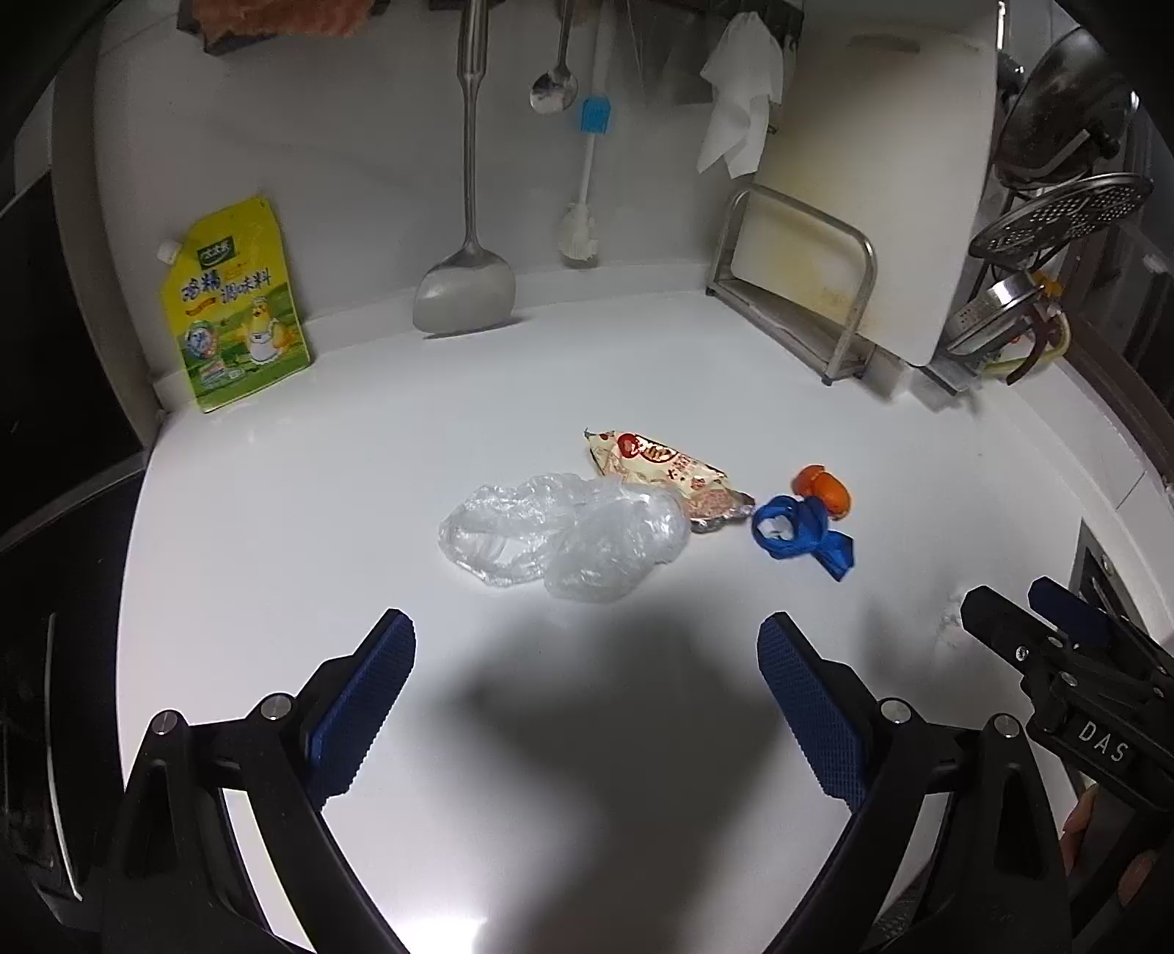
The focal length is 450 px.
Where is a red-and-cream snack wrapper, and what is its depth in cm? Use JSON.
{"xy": [629, 455], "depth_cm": 28.7}
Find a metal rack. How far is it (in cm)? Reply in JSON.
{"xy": [837, 352], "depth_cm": 39.5}
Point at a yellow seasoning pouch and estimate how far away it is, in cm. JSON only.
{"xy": [230, 310], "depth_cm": 28.0}
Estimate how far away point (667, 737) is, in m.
0.190
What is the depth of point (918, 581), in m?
0.263
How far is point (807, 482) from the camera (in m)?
0.292
